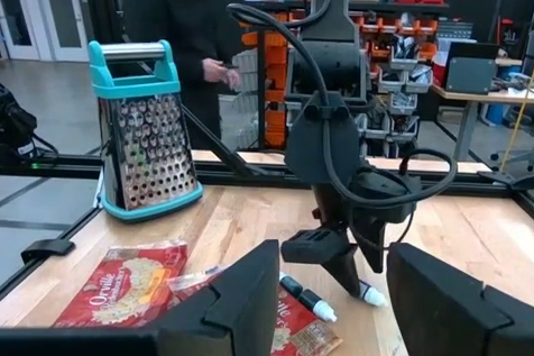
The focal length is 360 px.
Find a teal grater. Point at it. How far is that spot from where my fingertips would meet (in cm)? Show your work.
Where the fingertips would meet: pixel (331, 255), depth ≈ 10.9 cm
Teal grater: pixel (152, 185), depth ≈ 55.7 cm
Forward = object depth - fingertip depth = 55.7 - 10.9 = 44.8 cm
Right of the fingertips ≈ -23.4 cm
Down from the fingertips ≈ -3.0 cm
Distance = √(forward² + right² + down²) = √(44.8² + (-23.4)² + (-3.0)²) = 50.6 cm
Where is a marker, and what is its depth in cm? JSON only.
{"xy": [370, 295], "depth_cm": 41.9}
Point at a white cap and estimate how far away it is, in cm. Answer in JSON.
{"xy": [323, 311], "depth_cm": 38.6}
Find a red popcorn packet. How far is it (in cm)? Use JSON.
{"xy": [123, 297], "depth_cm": 39.9}
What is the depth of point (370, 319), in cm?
39.6
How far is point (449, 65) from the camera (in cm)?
208.6
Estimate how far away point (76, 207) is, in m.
2.397
